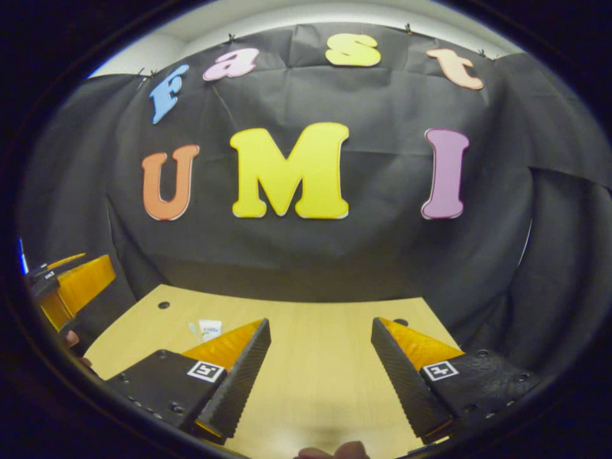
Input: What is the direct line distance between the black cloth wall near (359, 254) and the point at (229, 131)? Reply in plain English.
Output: distance from the black cloth wall near (359, 254) to the point at (229, 131) is roughly 58.4cm
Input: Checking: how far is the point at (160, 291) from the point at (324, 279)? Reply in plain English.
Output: A straight line from the point at (160, 291) to the point at (324, 279) would be 72.5cm long.
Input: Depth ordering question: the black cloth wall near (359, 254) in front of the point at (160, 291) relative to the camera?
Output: yes
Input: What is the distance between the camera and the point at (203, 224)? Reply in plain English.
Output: The point at (203, 224) lies at roughly 63.5cm from the camera.
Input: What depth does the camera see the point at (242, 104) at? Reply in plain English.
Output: The distance from the camera to the point at (242, 104) is 53.0cm.
